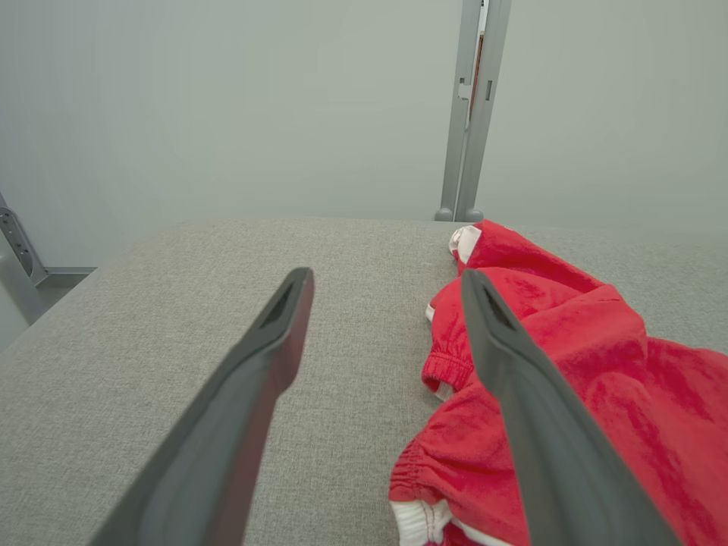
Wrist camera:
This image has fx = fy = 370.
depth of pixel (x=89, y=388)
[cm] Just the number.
27.1
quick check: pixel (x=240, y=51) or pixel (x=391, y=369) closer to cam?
pixel (x=391, y=369)
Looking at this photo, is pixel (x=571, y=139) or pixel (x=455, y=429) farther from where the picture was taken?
pixel (x=571, y=139)
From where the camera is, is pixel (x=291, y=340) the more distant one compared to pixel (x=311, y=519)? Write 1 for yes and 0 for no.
0
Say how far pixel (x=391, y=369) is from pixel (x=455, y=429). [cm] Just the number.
10.9
